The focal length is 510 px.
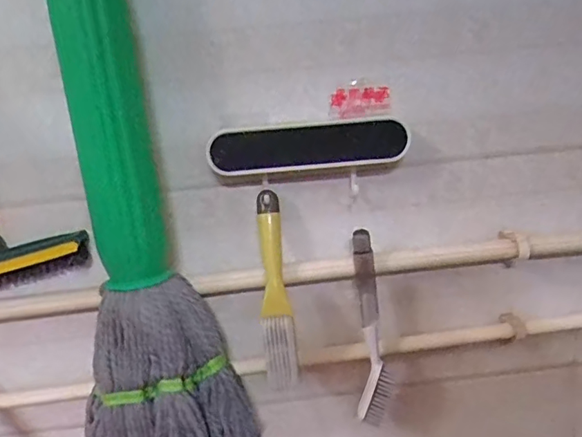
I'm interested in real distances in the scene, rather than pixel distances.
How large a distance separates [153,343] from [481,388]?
454 mm

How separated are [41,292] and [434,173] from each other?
0.487 meters

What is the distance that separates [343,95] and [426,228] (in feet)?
0.651

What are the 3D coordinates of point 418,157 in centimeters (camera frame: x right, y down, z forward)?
(16.0, -7.6, 64.1)

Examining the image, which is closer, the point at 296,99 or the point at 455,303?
the point at 296,99

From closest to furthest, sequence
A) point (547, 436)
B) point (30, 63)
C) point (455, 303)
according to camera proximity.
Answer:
1. point (30, 63)
2. point (455, 303)
3. point (547, 436)

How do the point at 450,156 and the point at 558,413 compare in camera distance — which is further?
the point at 558,413

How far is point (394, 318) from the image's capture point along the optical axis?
65.0cm

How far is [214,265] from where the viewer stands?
25.48 inches

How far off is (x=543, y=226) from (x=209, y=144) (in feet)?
1.428

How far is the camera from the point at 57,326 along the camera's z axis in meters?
0.626

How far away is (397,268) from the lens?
628 millimetres

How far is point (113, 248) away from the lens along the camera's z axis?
53.2 cm

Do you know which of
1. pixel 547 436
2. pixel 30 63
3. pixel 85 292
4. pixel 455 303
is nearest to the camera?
pixel 30 63

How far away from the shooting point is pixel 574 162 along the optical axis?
633 millimetres

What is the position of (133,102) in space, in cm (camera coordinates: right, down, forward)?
(-15.8, -11.6, 51.0)

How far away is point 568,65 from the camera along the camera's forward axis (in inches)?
22.28

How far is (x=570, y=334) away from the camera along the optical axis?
2.228ft

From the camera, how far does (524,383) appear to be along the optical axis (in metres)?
0.709

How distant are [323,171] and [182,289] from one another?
0.209 meters

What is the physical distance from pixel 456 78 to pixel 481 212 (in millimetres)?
170

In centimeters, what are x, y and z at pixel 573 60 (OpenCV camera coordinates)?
(30.9, -17.3, 55.8)

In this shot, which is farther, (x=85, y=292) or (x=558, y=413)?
(x=558, y=413)
